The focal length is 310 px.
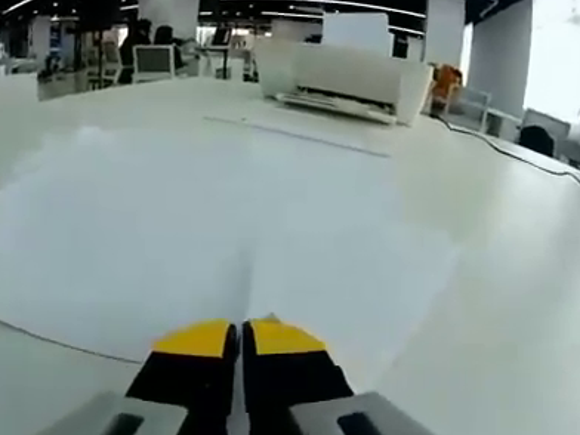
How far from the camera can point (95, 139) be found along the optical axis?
1.063ft

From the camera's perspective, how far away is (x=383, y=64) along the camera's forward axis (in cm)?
60.3

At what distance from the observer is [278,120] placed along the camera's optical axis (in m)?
0.510

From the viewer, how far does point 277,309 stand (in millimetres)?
150

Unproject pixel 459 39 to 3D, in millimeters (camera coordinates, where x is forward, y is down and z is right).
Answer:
(4325, -2984, 3201)

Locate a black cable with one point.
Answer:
(562, 173)

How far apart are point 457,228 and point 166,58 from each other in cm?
304.9

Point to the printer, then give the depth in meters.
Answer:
(339, 77), 0.669 meters

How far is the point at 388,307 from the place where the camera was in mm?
161

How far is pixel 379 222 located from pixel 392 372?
13.9 cm

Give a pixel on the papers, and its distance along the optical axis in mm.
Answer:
[193, 230], 197 mm

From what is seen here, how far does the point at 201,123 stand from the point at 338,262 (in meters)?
0.343

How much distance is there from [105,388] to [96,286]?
6.3 centimetres

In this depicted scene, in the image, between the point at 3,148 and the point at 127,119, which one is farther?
the point at 127,119

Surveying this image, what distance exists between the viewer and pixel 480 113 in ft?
8.372

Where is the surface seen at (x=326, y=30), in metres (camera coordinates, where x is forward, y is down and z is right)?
(0.851, -0.577, 0.135)

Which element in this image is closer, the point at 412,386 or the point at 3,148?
the point at 412,386

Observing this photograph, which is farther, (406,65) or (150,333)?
(406,65)

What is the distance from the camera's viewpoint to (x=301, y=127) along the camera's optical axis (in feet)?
1.595

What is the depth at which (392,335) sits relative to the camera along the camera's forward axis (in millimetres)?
143
